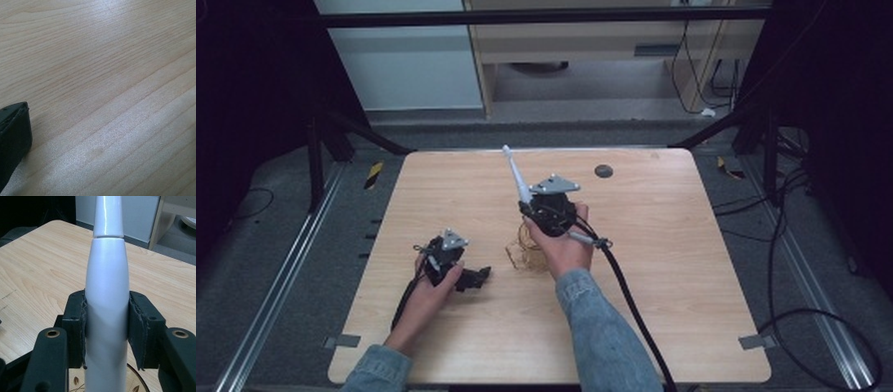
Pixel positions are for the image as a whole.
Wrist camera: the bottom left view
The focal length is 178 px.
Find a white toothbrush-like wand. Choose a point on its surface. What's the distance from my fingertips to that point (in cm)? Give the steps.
Where the fingertips would meet: pixel (105, 304), depth ~ 11.2 cm
White toothbrush-like wand: pixel (106, 297), depth ~ 8.8 cm
Ahead = object depth - fingertip depth = 8.8 - 11.2 = -2.4 cm
Right of the fingertips ~ -0.1 cm
Down from the fingertips ~ -0.5 cm
Total distance = sqrt(ahead**2 + right**2 + down**2) = sqrt((-2.4)**2 + (-0.1)**2 + (-0.5)**2) = 2.5 cm
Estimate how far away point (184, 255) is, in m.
1.345
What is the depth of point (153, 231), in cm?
130.9
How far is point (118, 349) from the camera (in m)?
0.093
